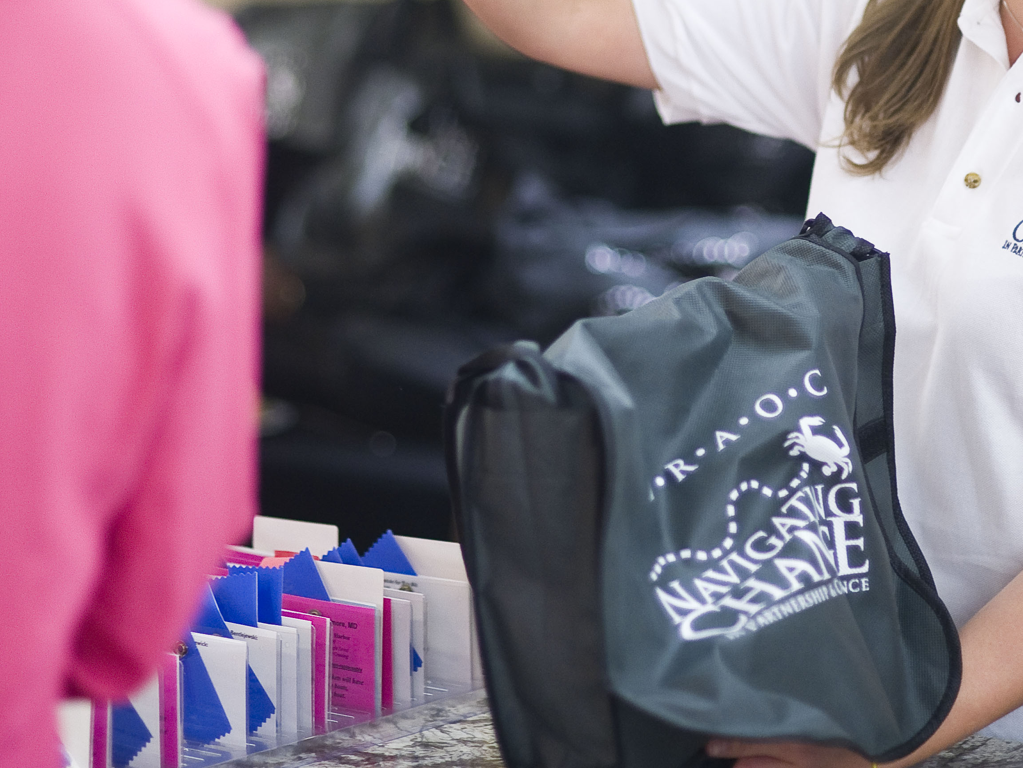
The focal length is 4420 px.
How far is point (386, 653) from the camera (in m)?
3.247
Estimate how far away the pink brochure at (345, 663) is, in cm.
323.4
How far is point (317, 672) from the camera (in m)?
3.214
